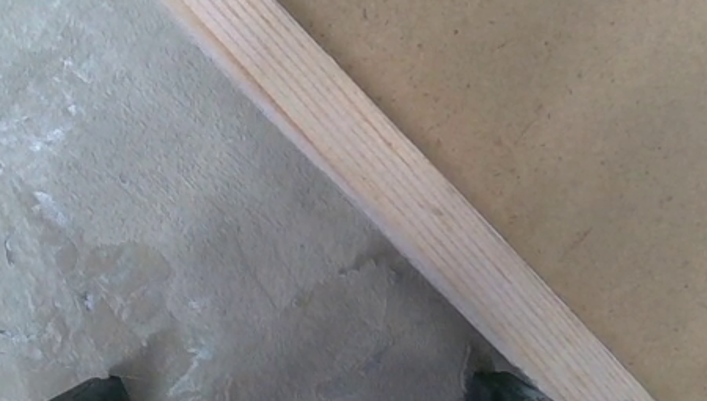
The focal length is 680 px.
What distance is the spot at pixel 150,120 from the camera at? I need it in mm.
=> approx. 136 millimetres
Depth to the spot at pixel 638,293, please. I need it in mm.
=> approx. 145 millimetres
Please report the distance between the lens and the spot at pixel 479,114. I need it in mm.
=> approx. 137 millimetres
